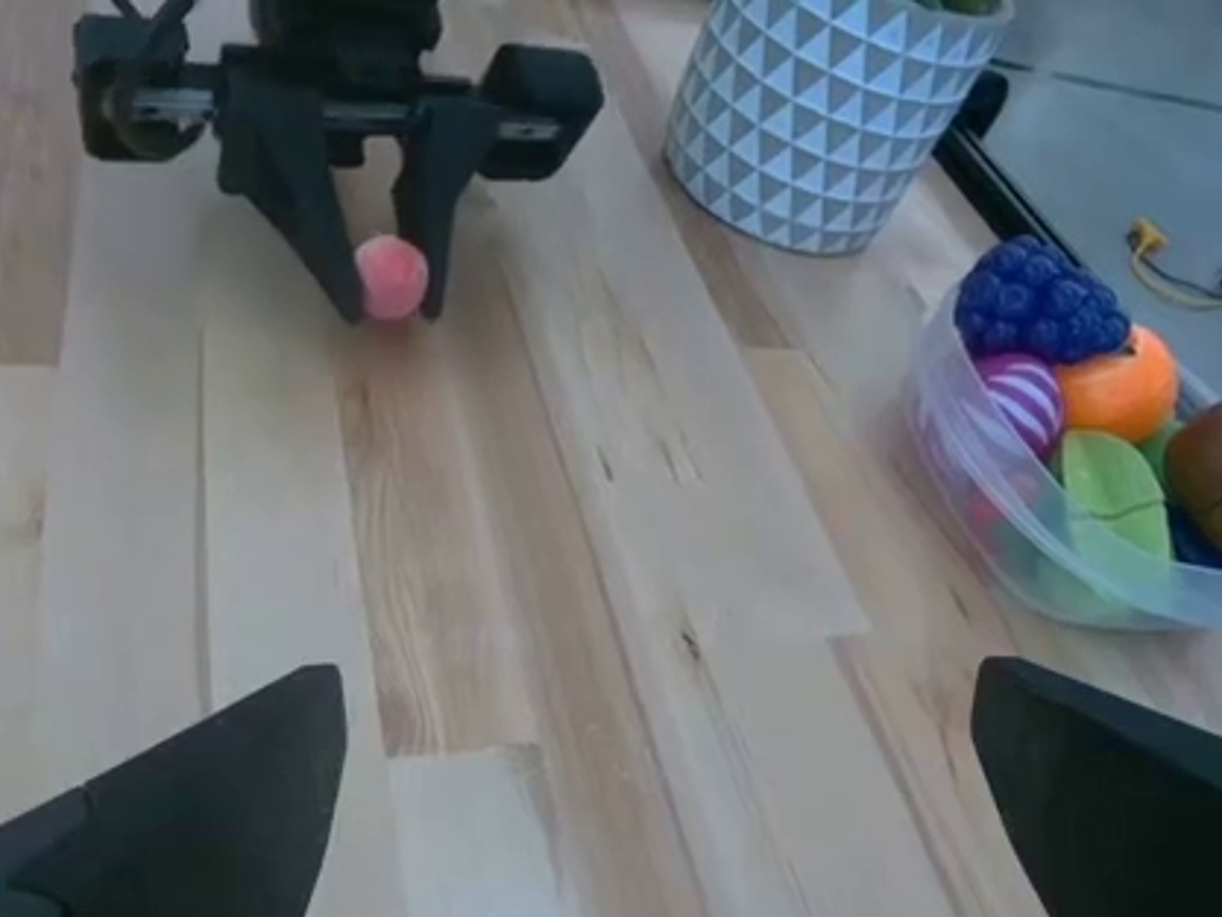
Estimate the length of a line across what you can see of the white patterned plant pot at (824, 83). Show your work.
Actual size ≈ 13.0 cm
Edge pixels: (672, 127), (945, 127)
Size in pixels = 945 - 672 = 273 px
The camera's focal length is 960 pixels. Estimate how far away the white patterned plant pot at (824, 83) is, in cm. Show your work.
Distance from the camera = focal length * actual size / size in pixels = 960 * 13.0 / 273 = 45.7 cm
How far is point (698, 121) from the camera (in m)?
0.47
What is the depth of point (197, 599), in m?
0.27
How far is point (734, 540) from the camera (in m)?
0.34
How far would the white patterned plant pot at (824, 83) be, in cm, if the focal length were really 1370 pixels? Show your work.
Distance from the camera = focal length * actual size / size in pixels = 1370 * 13.0 / 273 = 65.2 cm
